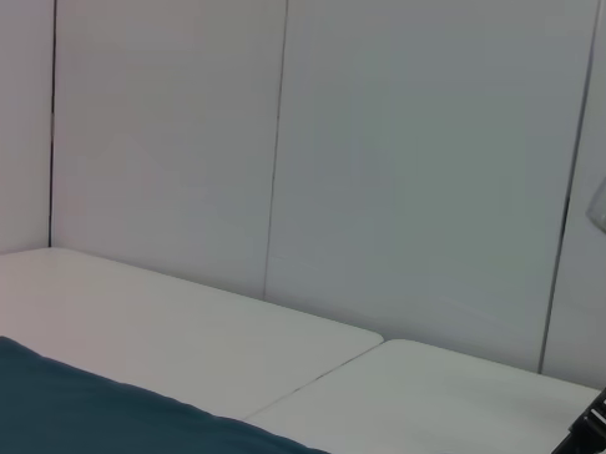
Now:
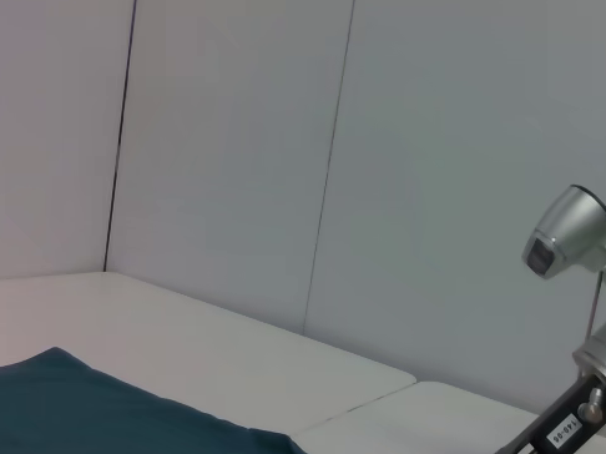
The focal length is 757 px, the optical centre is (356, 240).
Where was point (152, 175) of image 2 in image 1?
[91, 141]
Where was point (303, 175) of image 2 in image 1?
[253, 133]
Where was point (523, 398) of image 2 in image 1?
[493, 350]
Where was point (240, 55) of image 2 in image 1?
[175, 8]
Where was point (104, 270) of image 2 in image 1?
[49, 245]
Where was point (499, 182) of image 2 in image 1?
[458, 130]
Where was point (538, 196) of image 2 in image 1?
[499, 143]
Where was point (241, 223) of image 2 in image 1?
[191, 188]
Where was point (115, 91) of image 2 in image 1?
[43, 54]
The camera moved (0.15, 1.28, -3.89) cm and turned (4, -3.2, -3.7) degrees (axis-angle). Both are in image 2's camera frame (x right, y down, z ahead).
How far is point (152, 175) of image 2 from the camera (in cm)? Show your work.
In image 1: (91, 141)
Lens distortion: small
Without the rotation = (91, 141) rotated by (-4, 3.2, 3.7) degrees = (144, 180)
Shift in x = 144 - 152 = -8 px, too small to triangulate
Estimated depth ≈ 120.0 cm
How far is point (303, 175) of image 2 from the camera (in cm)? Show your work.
In image 1: (253, 133)
Lens distortion: small
Without the rotation = (253, 133) rotated by (-4, 3.2, 3.7) degrees = (302, 182)
Shift in y = 182 - 175 = 7 px, too small to triangulate
Estimated depth ≈ 106.4 cm
